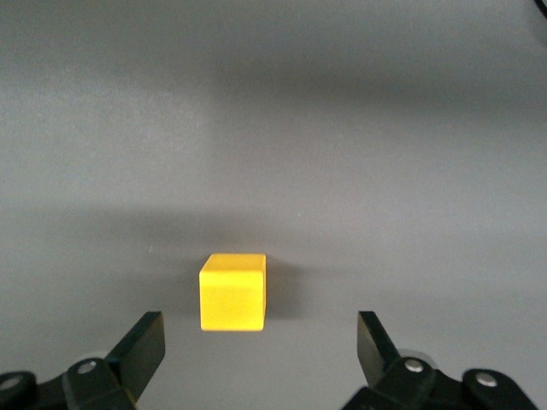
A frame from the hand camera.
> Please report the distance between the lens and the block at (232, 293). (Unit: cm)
~25.5 centimeters
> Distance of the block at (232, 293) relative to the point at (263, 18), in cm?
~23.1 centimeters
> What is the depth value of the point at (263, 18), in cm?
~28.1 centimeters
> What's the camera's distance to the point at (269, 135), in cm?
~29.3 centimeters
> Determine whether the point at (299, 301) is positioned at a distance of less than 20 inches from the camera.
yes
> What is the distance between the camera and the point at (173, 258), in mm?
~307 millimeters
